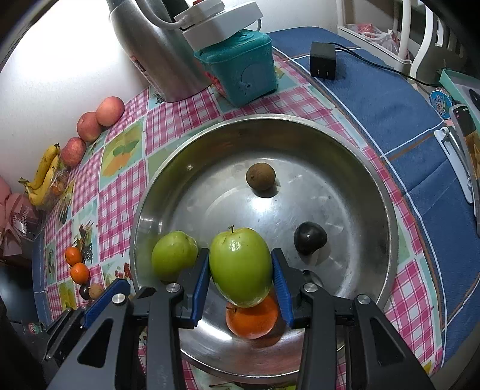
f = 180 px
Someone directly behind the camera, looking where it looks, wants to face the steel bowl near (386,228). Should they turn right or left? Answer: Right
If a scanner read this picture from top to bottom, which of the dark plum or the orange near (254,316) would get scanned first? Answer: The dark plum
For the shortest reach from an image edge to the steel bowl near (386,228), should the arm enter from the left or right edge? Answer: Right
